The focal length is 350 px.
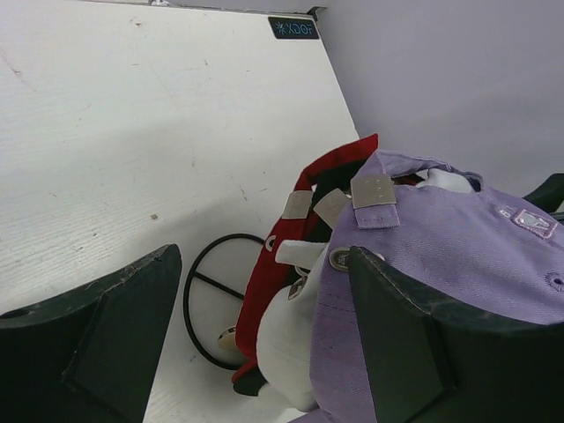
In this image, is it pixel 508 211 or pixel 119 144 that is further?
pixel 119 144

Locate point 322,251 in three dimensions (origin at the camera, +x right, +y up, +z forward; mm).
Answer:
(22, -17, 164)

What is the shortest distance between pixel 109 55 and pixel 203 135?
0.12 meters

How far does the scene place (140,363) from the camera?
108mm

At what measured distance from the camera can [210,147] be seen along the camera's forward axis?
1.288 ft

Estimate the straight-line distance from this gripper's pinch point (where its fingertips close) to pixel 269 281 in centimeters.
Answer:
4.9

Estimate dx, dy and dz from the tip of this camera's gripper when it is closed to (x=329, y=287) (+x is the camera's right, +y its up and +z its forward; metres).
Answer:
(0.029, -0.015, 0.001)

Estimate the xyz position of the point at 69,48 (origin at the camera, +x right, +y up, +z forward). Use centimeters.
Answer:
(-19.0, 15.2, 31.4)

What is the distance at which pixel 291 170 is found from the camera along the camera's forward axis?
0.47 metres

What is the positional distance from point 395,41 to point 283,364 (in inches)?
21.71

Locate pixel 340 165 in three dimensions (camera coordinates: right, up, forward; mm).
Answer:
(39, 30, 209)

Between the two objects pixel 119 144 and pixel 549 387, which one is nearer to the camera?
pixel 549 387

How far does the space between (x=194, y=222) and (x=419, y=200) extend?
254 millimetres

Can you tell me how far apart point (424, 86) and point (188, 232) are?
438 mm

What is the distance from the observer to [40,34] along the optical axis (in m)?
0.30

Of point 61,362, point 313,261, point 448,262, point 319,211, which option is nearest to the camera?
point 61,362

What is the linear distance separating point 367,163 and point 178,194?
22.8cm

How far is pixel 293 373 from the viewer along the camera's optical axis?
0.18 meters

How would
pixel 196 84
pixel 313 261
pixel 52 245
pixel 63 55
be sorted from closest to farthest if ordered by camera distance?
1. pixel 313 261
2. pixel 52 245
3. pixel 63 55
4. pixel 196 84

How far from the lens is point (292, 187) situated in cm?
46.4

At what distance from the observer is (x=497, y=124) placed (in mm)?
495

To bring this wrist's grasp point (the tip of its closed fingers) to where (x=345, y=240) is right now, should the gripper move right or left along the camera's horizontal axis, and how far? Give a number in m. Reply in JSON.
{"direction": "right", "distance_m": 0.036}

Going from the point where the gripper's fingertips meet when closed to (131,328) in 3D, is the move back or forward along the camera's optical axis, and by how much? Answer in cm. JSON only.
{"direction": "back", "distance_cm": 4.8}

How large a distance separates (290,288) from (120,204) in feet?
0.70

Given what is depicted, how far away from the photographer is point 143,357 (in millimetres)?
109

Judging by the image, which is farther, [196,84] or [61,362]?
[196,84]

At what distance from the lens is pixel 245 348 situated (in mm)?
207
